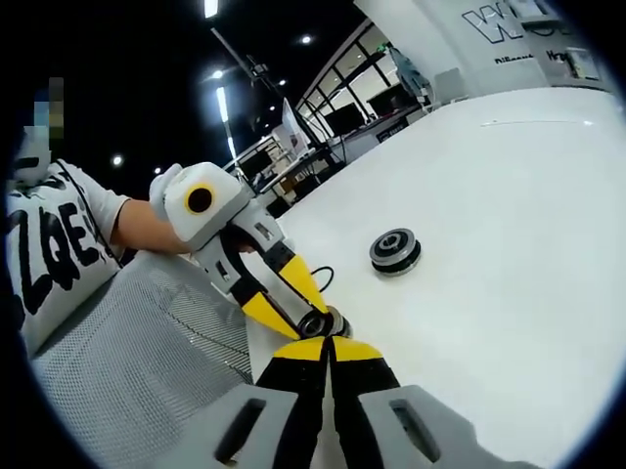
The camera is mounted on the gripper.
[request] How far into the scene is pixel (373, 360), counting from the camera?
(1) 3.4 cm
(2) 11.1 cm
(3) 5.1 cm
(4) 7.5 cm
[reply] 4
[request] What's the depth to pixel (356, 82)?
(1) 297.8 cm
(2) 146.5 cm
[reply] 1
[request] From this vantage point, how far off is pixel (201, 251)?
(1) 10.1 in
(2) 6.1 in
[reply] 2
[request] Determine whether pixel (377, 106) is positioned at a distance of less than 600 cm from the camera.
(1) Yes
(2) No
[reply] 1
